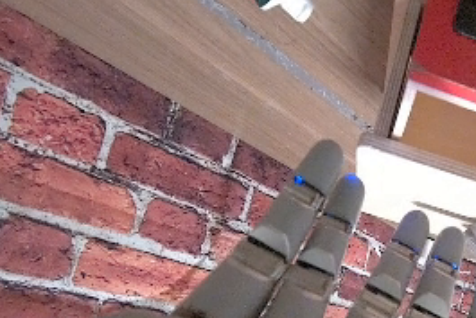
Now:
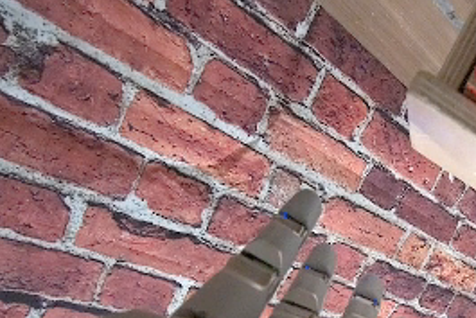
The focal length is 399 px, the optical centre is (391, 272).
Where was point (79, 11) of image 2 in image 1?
[28, 185]
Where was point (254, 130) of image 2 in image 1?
[199, 251]
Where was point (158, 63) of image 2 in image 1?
[105, 213]
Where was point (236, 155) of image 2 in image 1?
[185, 277]
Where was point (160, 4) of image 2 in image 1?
[102, 164]
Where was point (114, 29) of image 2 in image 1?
[60, 193]
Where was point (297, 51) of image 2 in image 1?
[226, 178]
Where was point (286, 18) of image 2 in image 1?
[212, 154]
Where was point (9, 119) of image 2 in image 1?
out of view
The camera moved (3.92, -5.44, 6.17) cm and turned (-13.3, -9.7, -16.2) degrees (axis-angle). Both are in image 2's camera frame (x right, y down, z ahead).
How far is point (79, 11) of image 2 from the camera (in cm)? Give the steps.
In image 1: (28, 185)
Lens distortion: small, but non-square pixels can throw off triangulation
Estimated depth ≈ 40.7 cm
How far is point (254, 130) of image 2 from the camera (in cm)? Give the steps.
In image 1: (199, 251)
Lens distortion: small, but non-square pixels can throw off triangulation
Estimated depth ≈ 53.9 cm
